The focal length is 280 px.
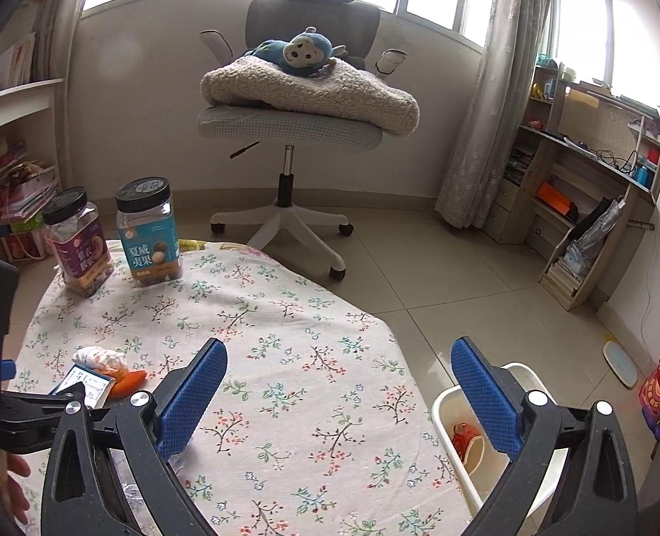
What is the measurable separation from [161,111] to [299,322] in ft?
3.775

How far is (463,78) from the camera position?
1.127 m

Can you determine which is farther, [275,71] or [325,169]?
[325,169]

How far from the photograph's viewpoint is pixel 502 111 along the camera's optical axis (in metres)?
0.985

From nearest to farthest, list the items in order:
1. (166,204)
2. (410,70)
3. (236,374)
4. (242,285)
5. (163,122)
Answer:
1. (236,374)
2. (166,204)
3. (242,285)
4. (163,122)
5. (410,70)

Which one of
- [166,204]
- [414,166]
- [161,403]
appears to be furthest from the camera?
[414,166]

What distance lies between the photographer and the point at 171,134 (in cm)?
98.2

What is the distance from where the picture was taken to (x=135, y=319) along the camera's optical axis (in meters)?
0.333

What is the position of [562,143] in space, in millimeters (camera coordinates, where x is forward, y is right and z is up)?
(862, 1097, 590)

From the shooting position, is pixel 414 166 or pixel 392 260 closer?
pixel 392 260

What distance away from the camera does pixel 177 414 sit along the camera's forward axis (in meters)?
0.069

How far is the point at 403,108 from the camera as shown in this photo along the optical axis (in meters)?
0.567

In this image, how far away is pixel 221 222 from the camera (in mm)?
1000

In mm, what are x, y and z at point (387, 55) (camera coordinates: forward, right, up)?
(595, 156, 598)

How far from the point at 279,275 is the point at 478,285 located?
882 millimetres

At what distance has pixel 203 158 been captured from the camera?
110.3 cm

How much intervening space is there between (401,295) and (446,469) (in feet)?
2.305

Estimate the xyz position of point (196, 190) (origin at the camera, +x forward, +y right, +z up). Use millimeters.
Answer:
(1171, -637, 362)

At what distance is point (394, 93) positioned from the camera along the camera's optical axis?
1.878 feet

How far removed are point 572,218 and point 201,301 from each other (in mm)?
1710

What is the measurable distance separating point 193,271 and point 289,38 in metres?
0.921

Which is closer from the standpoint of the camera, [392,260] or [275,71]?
[275,71]

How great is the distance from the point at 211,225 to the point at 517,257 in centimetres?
156.9
